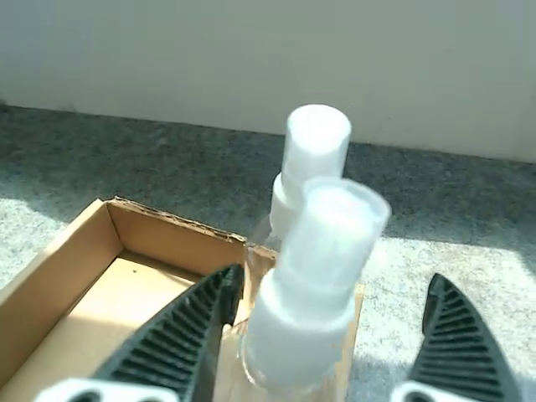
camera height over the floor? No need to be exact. Around 20cm.
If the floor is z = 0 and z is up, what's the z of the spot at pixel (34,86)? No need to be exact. Around 2cm.
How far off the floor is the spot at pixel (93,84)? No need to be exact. Around 3cm.
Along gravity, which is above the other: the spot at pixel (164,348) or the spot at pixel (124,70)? The spot at pixel (164,348).
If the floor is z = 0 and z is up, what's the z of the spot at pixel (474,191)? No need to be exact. Around 0cm.
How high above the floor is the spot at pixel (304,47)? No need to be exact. Around 8cm.
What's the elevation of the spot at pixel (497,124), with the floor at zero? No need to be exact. Around 3cm.
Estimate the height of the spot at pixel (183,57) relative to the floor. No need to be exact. Around 6cm.
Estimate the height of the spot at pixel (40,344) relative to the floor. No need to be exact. Around 0cm.
